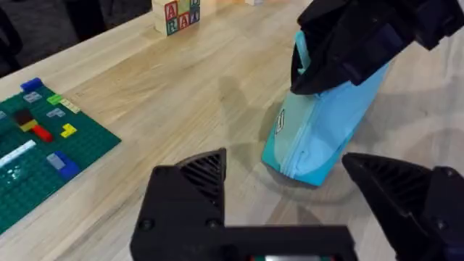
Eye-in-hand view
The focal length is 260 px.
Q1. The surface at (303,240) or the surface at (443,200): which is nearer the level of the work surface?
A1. The surface at (443,200).

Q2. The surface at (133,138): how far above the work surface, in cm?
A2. About 0.0 centimetres.

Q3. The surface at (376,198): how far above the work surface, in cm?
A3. About 13.1 centimetres.

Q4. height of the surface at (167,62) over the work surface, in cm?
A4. About 0.0 centimetres.

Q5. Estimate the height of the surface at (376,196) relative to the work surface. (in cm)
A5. About 13.2 centimetres.

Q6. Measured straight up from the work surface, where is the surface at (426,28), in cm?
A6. About 19.1 centimetres.

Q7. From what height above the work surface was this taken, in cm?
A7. About 26.8 centimetres.

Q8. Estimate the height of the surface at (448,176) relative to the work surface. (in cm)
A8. About 15.7 centimetres.

